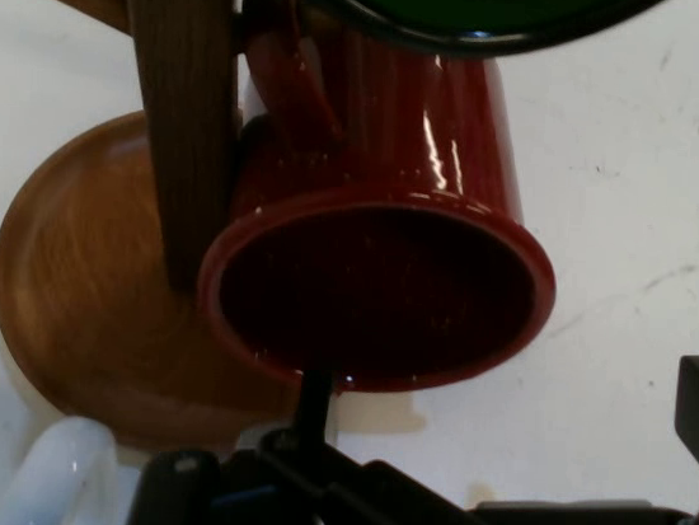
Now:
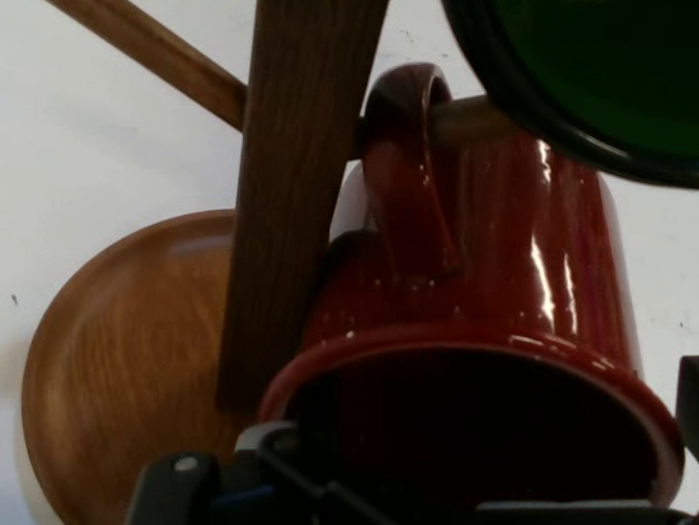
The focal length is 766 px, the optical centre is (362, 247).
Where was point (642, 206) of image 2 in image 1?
[562, 61]
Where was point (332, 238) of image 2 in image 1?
[240, 126]
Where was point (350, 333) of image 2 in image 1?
[258, 209]
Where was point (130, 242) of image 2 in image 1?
[71, 148]
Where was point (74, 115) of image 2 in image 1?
[2, 29]
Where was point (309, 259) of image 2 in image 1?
[219, 148]
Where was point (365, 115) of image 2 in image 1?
[242, 10]
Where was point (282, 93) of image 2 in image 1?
[158, 0]
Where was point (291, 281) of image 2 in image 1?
[208, 169]
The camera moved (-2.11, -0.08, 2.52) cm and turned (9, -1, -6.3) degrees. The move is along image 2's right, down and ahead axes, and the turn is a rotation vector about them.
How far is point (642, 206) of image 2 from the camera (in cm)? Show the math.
Same point in image 1: (562, 61)
Lens distortion: small
With the camera's turn undone = (562, 61) rotated by (-9, 1, 6.3) degrees = (584, 207)
Shift in x = 584 − 642 = -58 px
Pixels from centre = 584 − 362 = 222 px
Depth = (focal length × move right − pixels from centre × move ahead) / shift = (766 × (-2.11) − 222 × 2.52) / (-58) = (-1616.26 − 559.44) / (-58) = -2175.7 / (-58) = 37.5 cm
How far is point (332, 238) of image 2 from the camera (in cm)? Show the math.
Same point in image 1: (240, 126)
Lens distortion: small
With the camera's turn undone = (240, 126) rotated by (-9, 1, 6.3) degrees = (262, 236)
Shift in x = 262 − 332 = -70 px
Pixels from centre = 262 − 362 = -100 px
Depth = (focal length × move right − pixels from centre × move ahead) / shift = (766 × (-2.11) − (-100) × 2.52) / (-70) = (-1616.26 − (-252)) / (-70) = -1364.26 / (-70) = 19.5 cm
